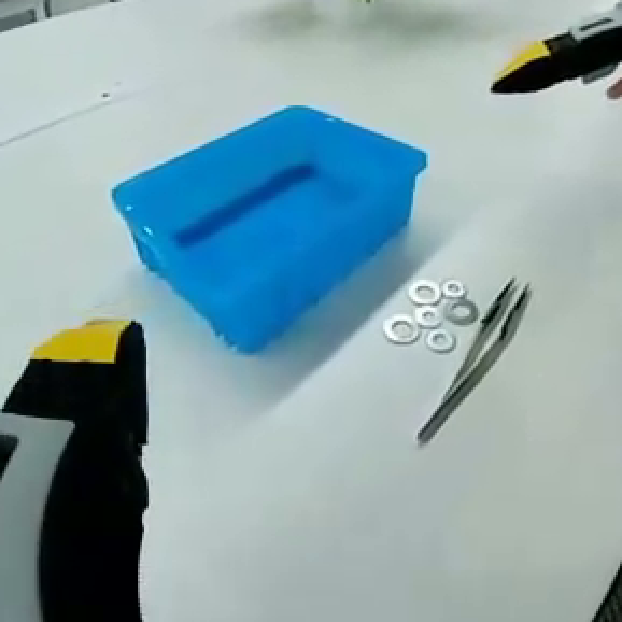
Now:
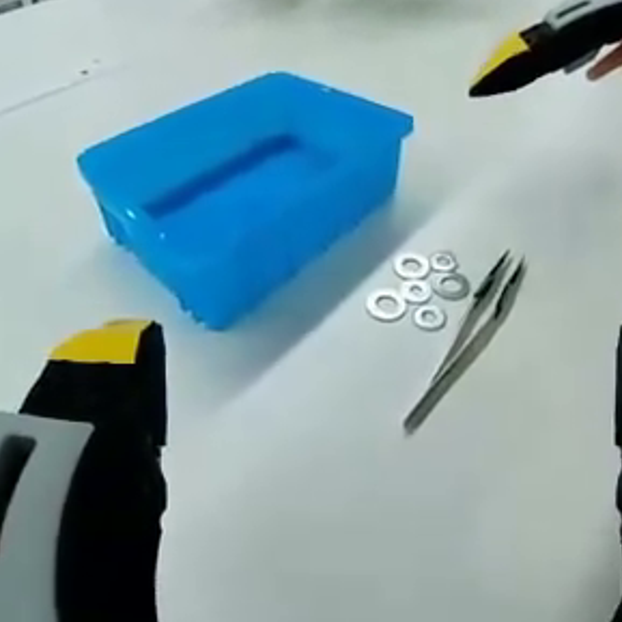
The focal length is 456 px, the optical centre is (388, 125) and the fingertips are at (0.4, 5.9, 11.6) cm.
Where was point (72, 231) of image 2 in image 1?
[99, 256]
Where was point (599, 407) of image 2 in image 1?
[608, 422]
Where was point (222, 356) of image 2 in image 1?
[251, 377]
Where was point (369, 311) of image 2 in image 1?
[385, 334]
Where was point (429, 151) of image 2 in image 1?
[442, 184]
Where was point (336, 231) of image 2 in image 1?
[355, 260]
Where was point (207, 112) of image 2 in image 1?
[233, 147]
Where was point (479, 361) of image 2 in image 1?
[486, 381]
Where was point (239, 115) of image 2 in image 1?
[263, 147]
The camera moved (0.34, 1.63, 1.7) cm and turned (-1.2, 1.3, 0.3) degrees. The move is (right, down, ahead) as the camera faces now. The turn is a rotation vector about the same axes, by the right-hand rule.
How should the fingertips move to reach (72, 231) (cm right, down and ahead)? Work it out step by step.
Same point in image 1: (99, 256)
Lens distortion: too large to triangulate
Depth ≈ 22.2 cm
Right of the camera ≈ -19.1 cm
Down from the camera ≈ 6.4 cm
From the fingertips = (right, down, depth) - fingertips = (-19.1, 6.4, 22.2) - (0.4, 5.9, 11.6) = (-19.5, 0.5, 10.6) cm
Would closing now pinch that exact spot? no
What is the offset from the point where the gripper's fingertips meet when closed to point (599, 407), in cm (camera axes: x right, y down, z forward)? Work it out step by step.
Same point in image 1: (608, 422)
Lens distortion: too large to triangulate
Depth ≈ 15.5 cm
Right of the camera ≈ 9.2 cm
Down from the camera ≈ 12.3 cm
From the fingertips = (right, down, depth) - fingertips = (9.2, 12.3, 15.5) - (0.4, 5.9, 11.6) = (8.8, 6.4, 3.9) cm
Would closing now pinch that exact spot? no
